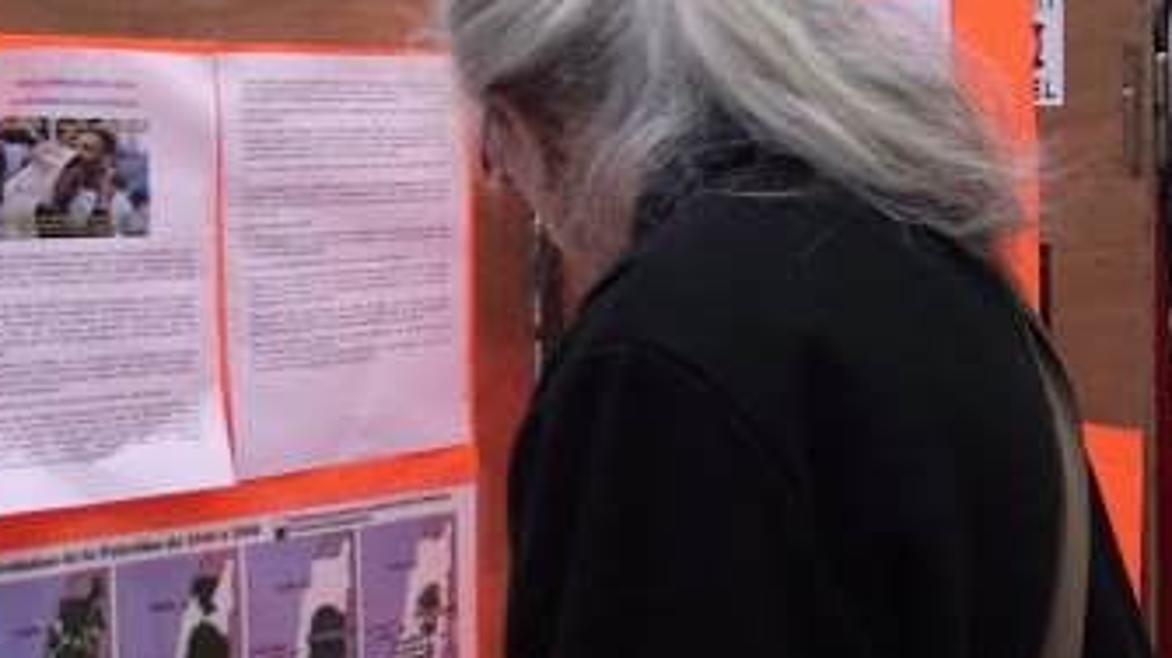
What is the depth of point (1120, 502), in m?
2.229
